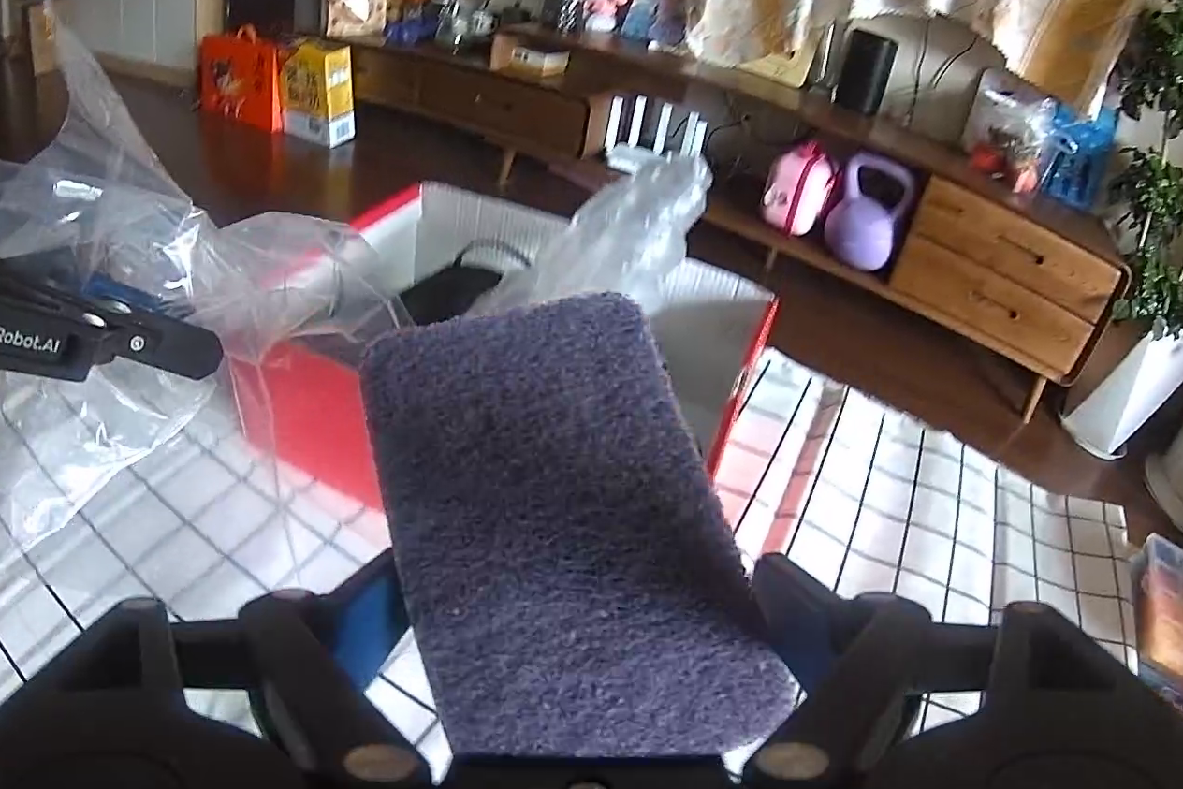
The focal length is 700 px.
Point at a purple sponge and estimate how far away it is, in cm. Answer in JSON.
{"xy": [576, 587], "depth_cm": 11.7}
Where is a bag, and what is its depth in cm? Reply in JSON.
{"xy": [238, 63], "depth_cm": 203.6}
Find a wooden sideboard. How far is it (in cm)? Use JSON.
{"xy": [1028, 278], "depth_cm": 131.4}
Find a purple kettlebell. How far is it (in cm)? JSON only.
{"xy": [862, 227], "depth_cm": 149.0}
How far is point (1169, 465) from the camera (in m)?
1.333
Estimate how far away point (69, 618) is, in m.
0.287
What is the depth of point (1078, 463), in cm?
139.1
